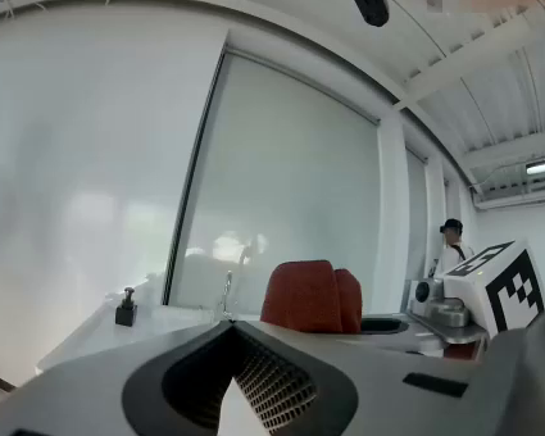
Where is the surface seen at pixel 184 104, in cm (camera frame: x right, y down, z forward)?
(-44.2, -61.8, 87.9)

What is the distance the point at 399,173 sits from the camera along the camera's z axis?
1754 millimetres

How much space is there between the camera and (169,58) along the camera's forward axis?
874mm

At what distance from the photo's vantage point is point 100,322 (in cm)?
45.8

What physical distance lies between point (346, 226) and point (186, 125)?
131.1 centimetres

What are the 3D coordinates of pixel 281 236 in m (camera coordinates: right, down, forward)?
(0.058, 0.115, 1.217)

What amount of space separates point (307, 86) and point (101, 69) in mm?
1569

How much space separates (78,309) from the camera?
51.9 centimetres

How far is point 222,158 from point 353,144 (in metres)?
1.255

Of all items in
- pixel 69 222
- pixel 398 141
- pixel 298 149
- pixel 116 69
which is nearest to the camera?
pixel 69 222

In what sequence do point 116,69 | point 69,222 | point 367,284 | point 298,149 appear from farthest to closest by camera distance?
point 367,284 > point 298,149 > point 116,69 > point 69,222

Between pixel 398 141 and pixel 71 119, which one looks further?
pixel 398 141

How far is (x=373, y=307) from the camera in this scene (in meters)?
1.554

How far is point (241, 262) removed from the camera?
42.10 inches

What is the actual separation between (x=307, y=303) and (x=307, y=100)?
1777 millimetres

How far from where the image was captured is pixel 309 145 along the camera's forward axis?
4.770 ft

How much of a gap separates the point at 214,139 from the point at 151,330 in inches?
41.84

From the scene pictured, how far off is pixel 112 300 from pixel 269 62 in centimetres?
199.8

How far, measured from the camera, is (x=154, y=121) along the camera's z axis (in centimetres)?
79.6

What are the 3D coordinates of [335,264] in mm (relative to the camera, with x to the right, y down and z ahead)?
(468, 337, 1410)

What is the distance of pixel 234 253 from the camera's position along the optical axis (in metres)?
1.054

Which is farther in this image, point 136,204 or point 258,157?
point 258,157

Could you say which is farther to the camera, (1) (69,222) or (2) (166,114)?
(2) (166,114)
